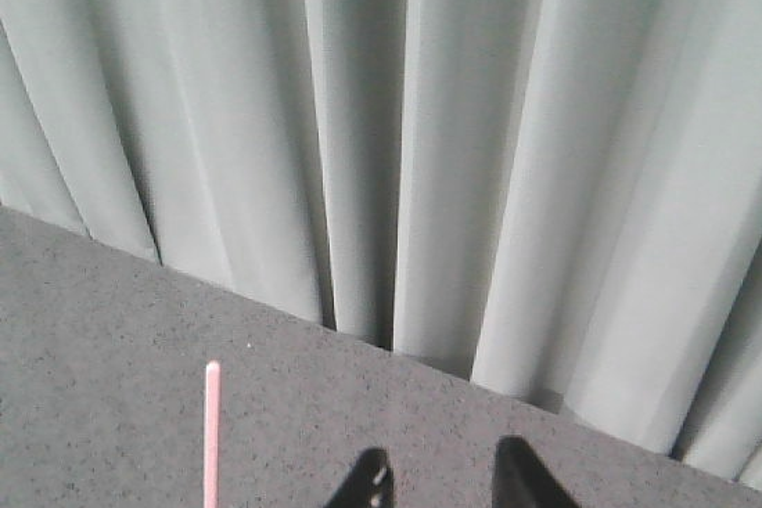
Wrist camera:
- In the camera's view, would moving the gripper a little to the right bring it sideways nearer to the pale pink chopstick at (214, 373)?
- no
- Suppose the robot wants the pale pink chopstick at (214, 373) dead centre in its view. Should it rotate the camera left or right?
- left
